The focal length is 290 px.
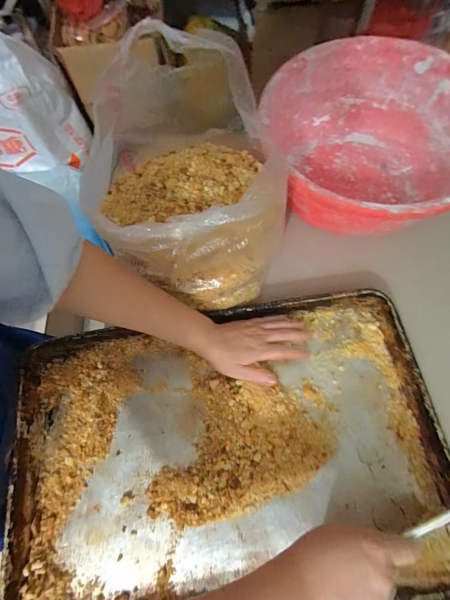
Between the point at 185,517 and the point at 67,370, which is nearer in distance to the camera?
the point at 185,517

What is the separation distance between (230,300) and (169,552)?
36.8cm

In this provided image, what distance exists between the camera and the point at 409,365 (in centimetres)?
42.9

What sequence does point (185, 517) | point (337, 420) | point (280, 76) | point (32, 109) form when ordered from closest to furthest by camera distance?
point (185, 517) < point (337, 420) < point (280, 76) < point (32, 109)

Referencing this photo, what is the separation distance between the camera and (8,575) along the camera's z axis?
34.1 cm

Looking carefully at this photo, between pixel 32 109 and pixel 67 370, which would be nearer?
pixel 67 370

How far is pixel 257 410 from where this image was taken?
42.5 centimetres

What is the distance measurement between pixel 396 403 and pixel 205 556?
356mm

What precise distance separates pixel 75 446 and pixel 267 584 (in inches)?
12.91

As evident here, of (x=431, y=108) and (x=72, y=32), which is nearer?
(x=431, y=108)

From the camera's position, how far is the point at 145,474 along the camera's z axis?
41.0cm

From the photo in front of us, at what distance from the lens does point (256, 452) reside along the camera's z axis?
1.344ft

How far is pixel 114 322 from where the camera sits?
14.86 inches

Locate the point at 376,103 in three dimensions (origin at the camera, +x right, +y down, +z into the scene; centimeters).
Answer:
(31.2, -39.9, 62.5)

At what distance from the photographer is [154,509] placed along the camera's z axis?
15.30 inches

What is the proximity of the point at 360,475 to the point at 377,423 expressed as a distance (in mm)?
80

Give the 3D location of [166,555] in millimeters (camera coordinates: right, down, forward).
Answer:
(-81, 353, 369)

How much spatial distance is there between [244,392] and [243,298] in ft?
0.491

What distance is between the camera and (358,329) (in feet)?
1.586

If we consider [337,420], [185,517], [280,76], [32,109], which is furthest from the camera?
[32,109]

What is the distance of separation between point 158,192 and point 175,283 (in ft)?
0.458

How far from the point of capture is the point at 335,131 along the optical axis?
0.667 metres

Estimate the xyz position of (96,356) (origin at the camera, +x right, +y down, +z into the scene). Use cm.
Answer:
(-21.7, 10.0, 48.0)
